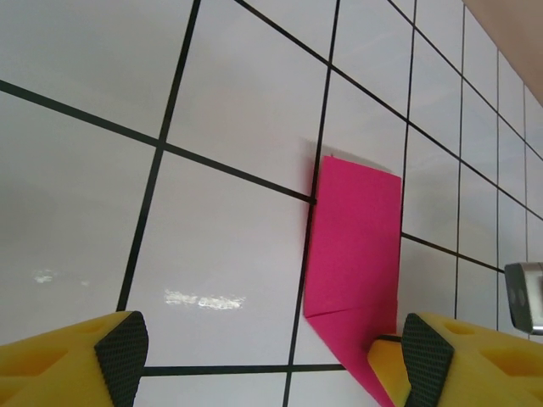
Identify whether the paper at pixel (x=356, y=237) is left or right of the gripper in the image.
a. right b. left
a
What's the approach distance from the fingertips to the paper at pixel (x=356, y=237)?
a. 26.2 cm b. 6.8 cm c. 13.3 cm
c
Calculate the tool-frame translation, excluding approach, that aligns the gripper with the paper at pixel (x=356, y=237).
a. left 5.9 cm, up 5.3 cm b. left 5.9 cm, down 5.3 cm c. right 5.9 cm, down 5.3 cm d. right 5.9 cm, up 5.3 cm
c
